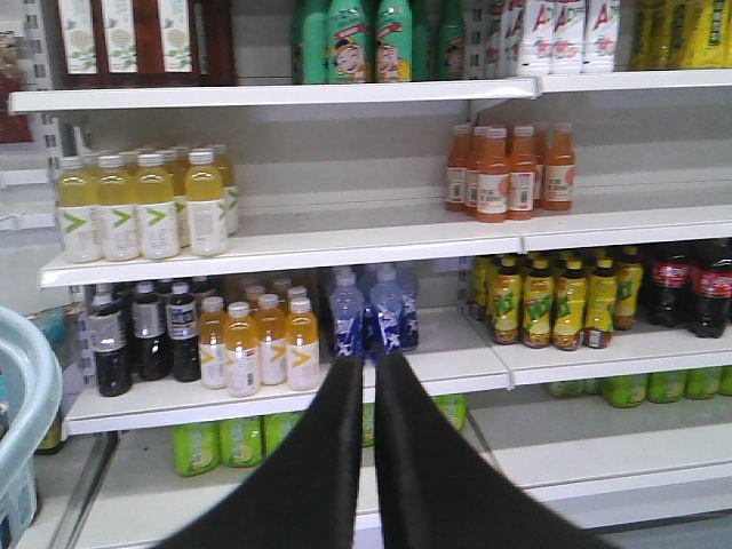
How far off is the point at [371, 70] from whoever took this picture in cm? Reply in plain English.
Estimated at 105 cm.
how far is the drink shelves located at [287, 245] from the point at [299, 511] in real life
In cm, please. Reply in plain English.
About 105 cm.
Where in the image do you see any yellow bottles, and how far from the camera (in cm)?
[143, 206], 100 cm
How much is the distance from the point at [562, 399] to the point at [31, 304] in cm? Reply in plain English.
125 cm
